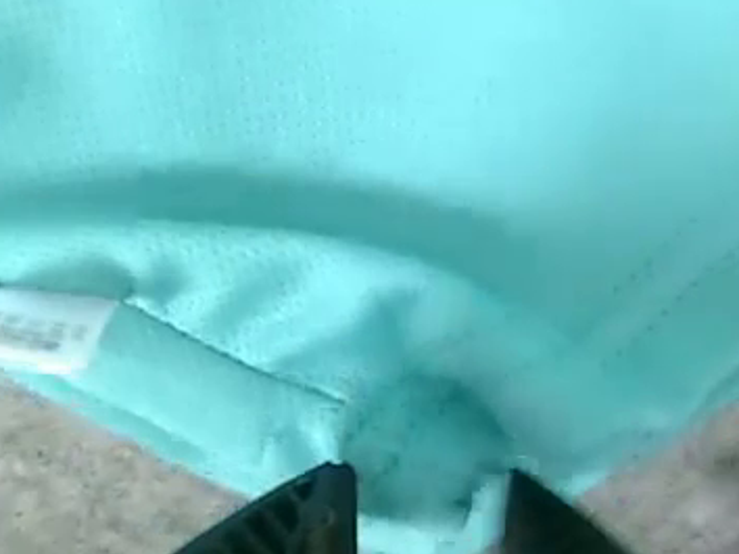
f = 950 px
<question>what depth is point (x=512, y=529) at</question>
<answer>0.116 m</answer>
<question>ok so point (x=358, y=32) and point (x=692, y=544), which one is further away from the camera in this shot</question>
<answer>point (x=692, y=544)</answer>
<question>What distance is point (x=339, y=9) from the camera at?</question>
<answer>0.126 m</answer>
